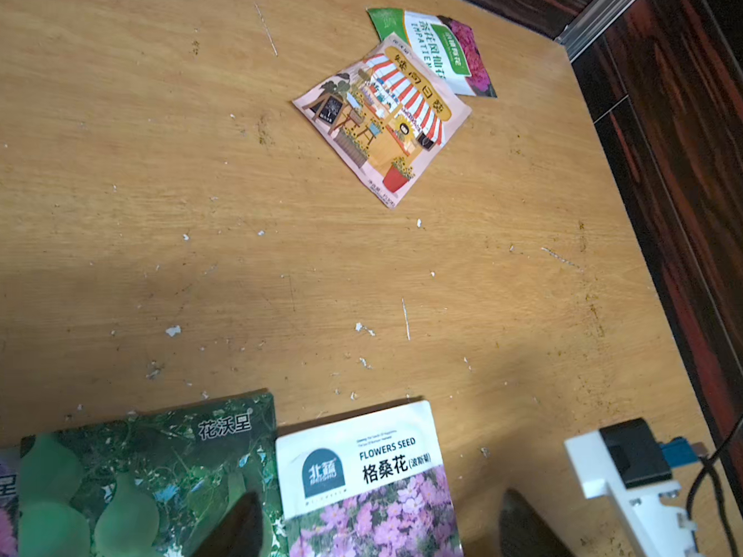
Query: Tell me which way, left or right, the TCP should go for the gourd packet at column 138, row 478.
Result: left
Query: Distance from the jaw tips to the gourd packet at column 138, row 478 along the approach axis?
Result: roughly 6.7 centimetres
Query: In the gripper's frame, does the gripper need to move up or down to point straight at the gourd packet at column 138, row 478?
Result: down
